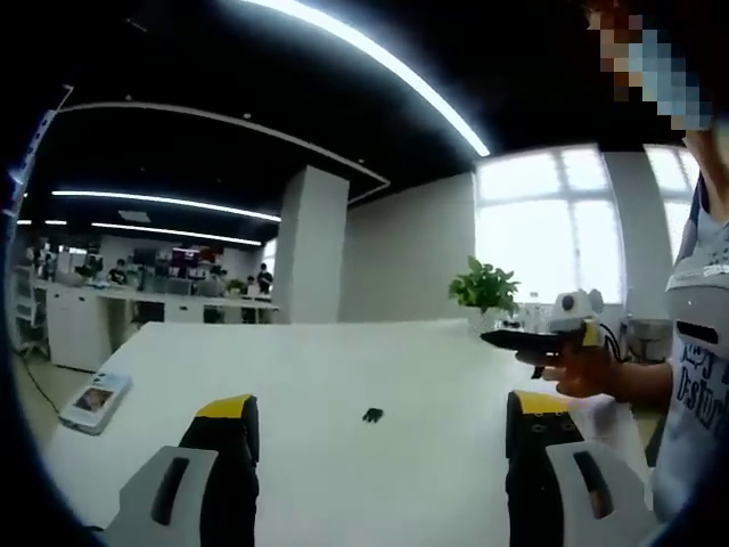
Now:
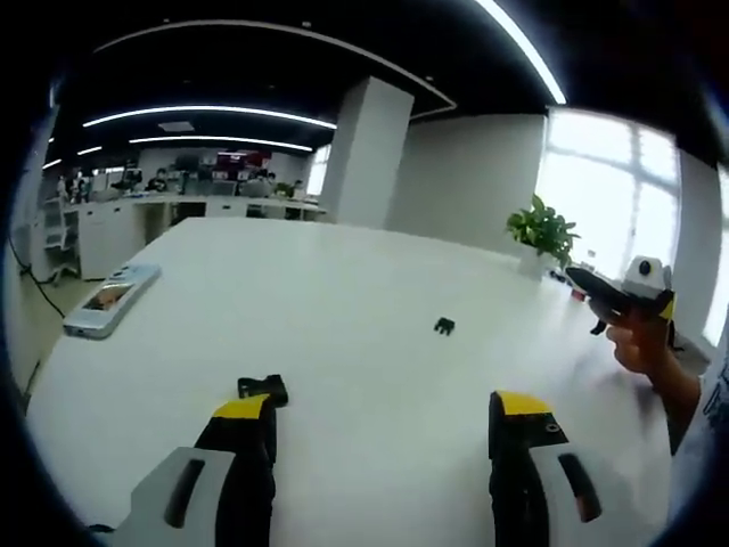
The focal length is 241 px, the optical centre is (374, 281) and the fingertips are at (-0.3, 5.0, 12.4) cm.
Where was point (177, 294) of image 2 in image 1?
[150, 399]
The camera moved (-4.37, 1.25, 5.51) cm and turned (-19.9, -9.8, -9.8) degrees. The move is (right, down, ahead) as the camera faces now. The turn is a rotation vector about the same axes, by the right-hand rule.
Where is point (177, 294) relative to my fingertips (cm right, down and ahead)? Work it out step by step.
Match in image 1: (150, 399)
Lens distortion: too large to triangulate
Estimated depth ≈ 17.6 cm
Right of the camera ≈ -19.3 cm
Down from the camera ≈ 1.2 cm
Offset = (right, down, depth) − fingertips = (-19.3, 1.2, 17.6) − (-0.3, 5.0, 12.4) = (-19.0, -3.8, 5.2) cm
Between the fingers? no
